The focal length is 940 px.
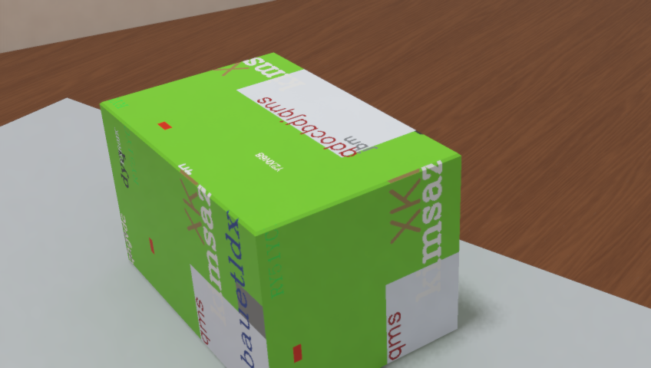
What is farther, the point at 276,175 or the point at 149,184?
the point at 149,184

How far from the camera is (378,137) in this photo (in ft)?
1.002

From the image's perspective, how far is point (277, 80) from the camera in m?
0.351

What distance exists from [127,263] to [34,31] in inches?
122.03

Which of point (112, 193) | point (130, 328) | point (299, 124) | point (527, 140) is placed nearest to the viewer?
point (299, 124)

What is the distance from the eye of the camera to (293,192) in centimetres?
27.7

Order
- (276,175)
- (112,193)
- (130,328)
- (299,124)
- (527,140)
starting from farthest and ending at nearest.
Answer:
(527,140), (112,193), (130,328), (299,124), (276,175)

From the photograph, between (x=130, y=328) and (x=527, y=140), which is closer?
(x=130, y=328)

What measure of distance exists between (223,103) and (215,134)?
0.082 feet

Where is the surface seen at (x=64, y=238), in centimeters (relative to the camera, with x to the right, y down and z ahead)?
(-11.0, 2.3, 39.4)

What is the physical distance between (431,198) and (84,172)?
21.2 cm

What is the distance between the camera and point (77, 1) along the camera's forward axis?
3292 millimetres

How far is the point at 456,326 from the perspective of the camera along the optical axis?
327 mm

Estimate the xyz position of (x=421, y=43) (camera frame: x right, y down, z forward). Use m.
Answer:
(0.323, -0.472, 3.136)

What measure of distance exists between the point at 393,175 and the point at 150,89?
0.373ft

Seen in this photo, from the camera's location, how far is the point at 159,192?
1.038 ft

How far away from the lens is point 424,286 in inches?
12.13

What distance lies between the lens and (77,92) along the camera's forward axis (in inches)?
115.10

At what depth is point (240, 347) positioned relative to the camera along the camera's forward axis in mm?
297

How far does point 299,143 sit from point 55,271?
0.129m

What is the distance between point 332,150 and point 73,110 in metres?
0.252

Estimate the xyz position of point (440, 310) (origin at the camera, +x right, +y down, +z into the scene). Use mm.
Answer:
(39, 43, 318)

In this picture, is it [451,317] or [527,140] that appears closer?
[451,317]
